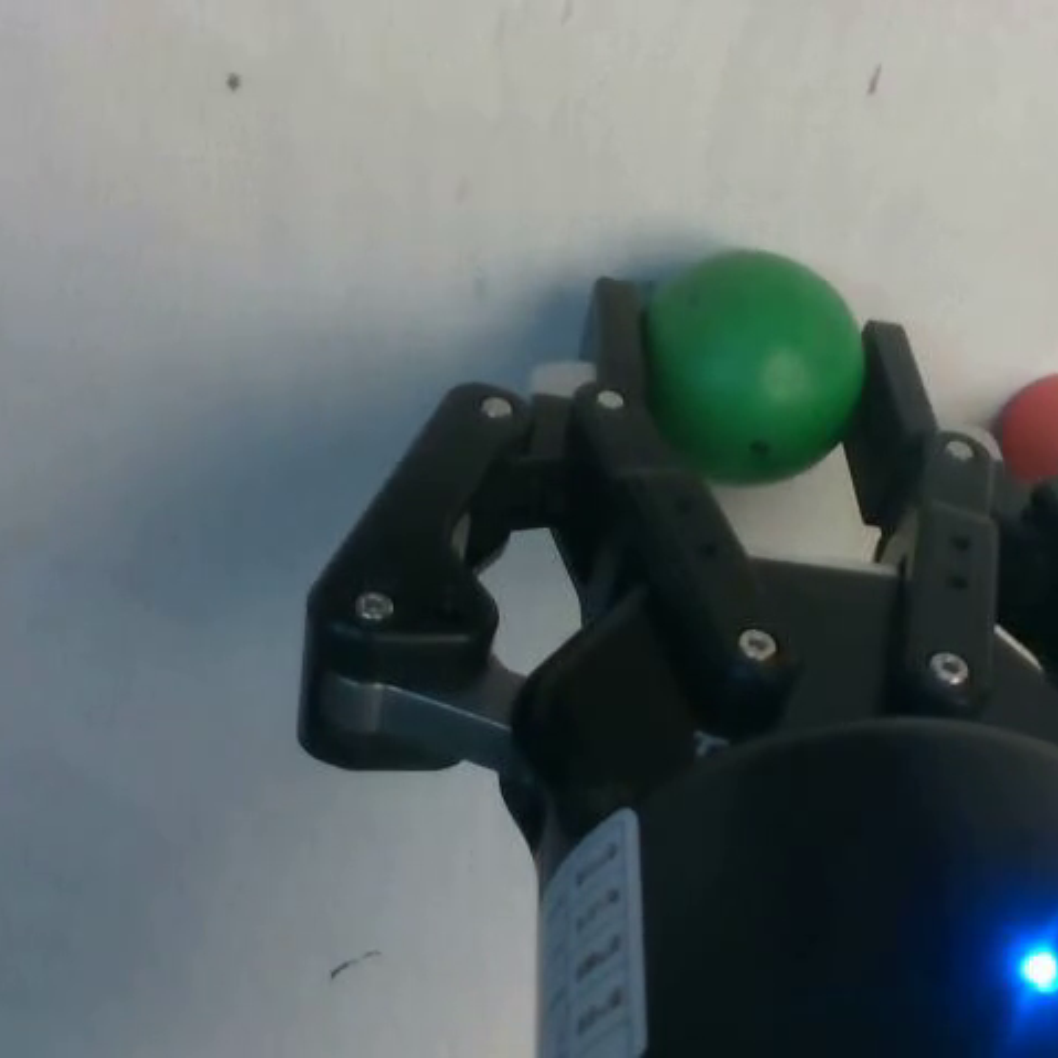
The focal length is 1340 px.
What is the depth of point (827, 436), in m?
0.223
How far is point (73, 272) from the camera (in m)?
0.247
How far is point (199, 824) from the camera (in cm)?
32.1
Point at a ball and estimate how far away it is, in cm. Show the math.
Location: (754, 361)
Opposite edges: (747, 249), (764, 483)
Size in the image = sqrt((764 - 747)^2 + (483 - 249)^2) = 235 px
Actual size ≈ 4.1 cm
Distance from the camera = focal length * actual size / size in the image = 1340 * 4.1 / 235 = 23.4 cm
